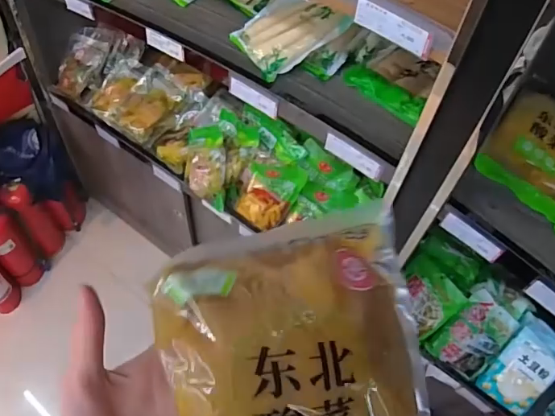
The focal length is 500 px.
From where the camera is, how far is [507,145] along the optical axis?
75.5 centimetres

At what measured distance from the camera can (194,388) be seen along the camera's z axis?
0.805 ft

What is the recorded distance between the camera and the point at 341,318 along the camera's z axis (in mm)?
290

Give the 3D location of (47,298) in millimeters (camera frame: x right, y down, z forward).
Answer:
(-904, 328, 1764)

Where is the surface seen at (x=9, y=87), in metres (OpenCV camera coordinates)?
(-0.799, -0.393, 1.311)

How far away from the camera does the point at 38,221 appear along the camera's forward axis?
1.58 meters

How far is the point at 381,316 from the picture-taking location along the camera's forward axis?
306 mm

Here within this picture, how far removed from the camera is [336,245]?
327mm

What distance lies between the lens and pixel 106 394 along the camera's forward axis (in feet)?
0.89

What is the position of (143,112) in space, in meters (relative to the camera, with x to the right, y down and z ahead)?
(-0.375, -0.278, 1.352)

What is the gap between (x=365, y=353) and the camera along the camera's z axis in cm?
28.3

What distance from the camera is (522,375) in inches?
37.57
